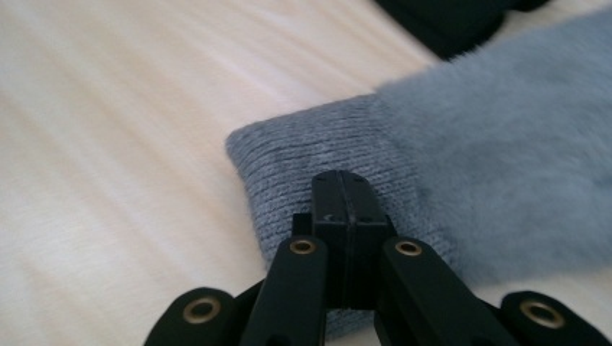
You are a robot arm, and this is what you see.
How far are the held mitten @ (446,18) and the spot at (81,19) from each other?
=> Around 0.200 m
In three-dimensional space, how far apart are the spot at (32,208) and the spot at (439,221)?
=> Around 0.170 m
Is the spot at (81,19) at less than 0.091 m from the camera? Yes or no?
=> No
Verify: the spot at (147,254) has smaller depth from the camera than the held mitten @ (446,18). Yes or no?
=> Yes
Quick one: the spot at (414,245) or the spot at (32,208), which is farther out from the camera?
=> The spot at (32,208)
Of the spot at (439,221) and the spot at (152,134), which one is farther from the camera?
=> The spot at (152,134)
What's the camera's distance to the spot at (65,216)?
=> Around 0.133 m
